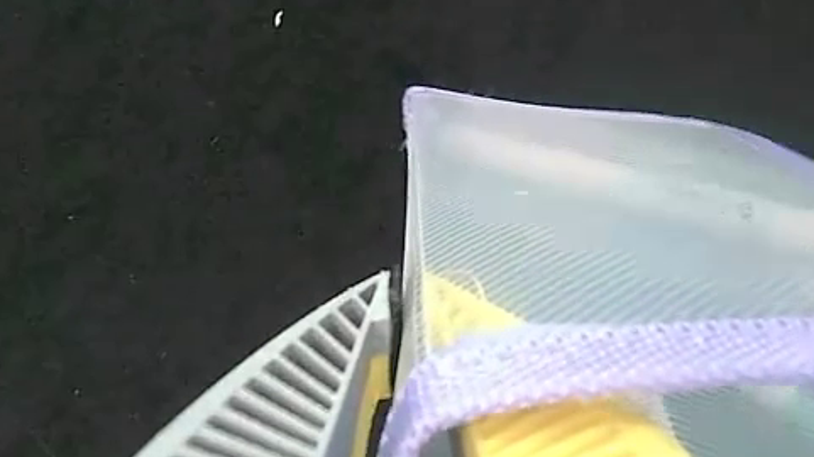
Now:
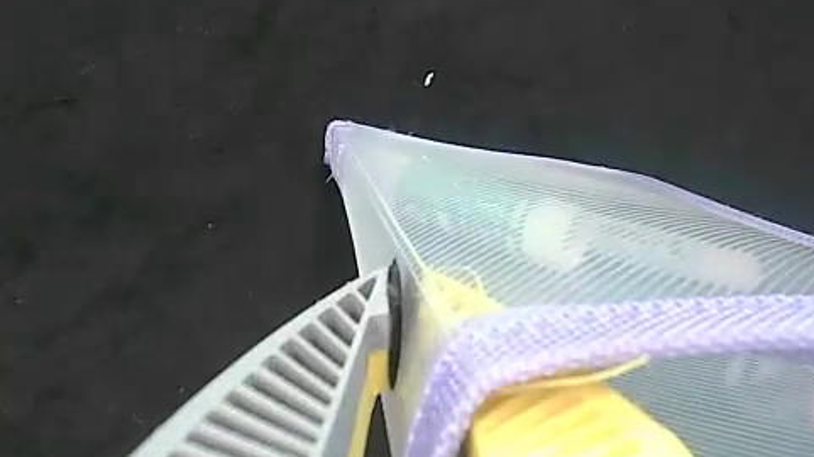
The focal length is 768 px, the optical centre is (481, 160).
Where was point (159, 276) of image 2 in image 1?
[26, 274]
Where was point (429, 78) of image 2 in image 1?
[273, 12]
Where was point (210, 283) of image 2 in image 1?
[82, 269]
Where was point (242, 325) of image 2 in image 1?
[126, 305]
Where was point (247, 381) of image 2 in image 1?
on the gripper
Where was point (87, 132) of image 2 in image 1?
out of view
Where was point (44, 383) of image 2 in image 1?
out of view
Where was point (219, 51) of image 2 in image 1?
[39, 31]
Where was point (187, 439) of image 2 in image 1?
on the gripper
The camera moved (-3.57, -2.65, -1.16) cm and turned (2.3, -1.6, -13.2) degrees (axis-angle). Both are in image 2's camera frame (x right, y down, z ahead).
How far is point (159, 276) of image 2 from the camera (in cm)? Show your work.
Same point in image 1: (26, 274)
Lens distortion: small
Without the rotation = (26, 274) rotated by (-2.3, 1.6, 13.2) degrees = (35, 200)
Parallax in x = 35 − 159 = -124 px
Pixels from centre = 35 − 481 = -446 px
Depth = (focal length × move right − pixels from centre × move ahead) ÷ parallax = (768 × (-3.57) − (-446) × (-1.16)) ÷ (-124) = (-2741.76 − 517.36) ÷ (-124) = -3259.12 ÷ (-124) = 26.3 cm
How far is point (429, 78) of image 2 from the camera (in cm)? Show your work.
Same point in image 1: (273, 12)
Lens distortion: small
Without the rotation = (273, 12) rotated by (-2.3, 1.6, 13.2) degrees = (332, 4)
Parallax in x = 332 − 429 = -97 px
Pixels from centre = 332 − 481 = -149 px
Depth = (focal length × move right − pixels from centre × move ahead) ÷ parallax = (768 × (-3.57) − (-149) × (-1.16)) ÷ (-97) = (-2741.76 − 172.84) ÷ (-97) = -2914.6 ÷ (-97) = 30.0 cm
